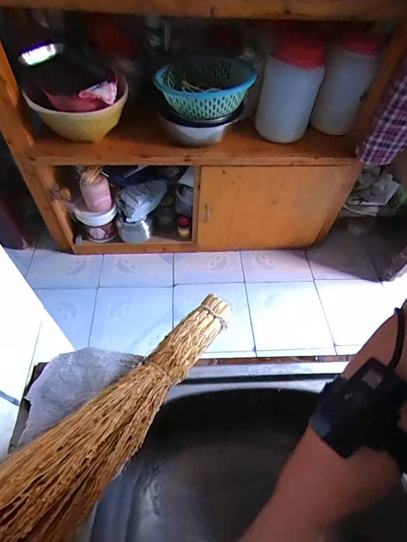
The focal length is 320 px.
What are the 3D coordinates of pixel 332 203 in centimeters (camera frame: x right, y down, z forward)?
(48.6, -25.6, 118.8)

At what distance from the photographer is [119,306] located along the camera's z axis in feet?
3.841

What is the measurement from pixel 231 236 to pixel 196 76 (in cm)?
57.9

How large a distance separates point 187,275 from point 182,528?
0.934m

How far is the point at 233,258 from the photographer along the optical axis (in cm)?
133.2

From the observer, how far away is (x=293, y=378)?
36.7 centimetres

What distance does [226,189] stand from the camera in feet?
3.533

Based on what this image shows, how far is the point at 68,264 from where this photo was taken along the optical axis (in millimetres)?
1315

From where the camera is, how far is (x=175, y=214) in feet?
3.976

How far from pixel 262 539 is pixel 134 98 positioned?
1007mm

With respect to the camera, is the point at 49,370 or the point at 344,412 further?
the point at 49,370

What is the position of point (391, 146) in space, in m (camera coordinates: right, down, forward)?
(0.566, -0.375, 0.946)

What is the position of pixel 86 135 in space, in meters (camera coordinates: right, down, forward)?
(-0.337, -0.388, 0.904)

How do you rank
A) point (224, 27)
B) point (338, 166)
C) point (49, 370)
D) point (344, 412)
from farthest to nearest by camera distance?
point (338, 166)
point (224, 27)
point (49, 370)
point (344, 412)

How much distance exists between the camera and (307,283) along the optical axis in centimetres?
129.3

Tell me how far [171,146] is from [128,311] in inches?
23.59

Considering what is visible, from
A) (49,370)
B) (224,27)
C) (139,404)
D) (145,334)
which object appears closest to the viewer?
(139,404)

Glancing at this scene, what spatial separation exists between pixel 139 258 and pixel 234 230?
1.329ft

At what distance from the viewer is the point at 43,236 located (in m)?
1.290

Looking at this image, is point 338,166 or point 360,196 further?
point 360,196

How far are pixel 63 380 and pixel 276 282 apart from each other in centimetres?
104.6

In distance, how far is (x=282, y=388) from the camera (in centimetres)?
36.5

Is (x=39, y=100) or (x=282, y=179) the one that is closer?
(x=39, y=100)
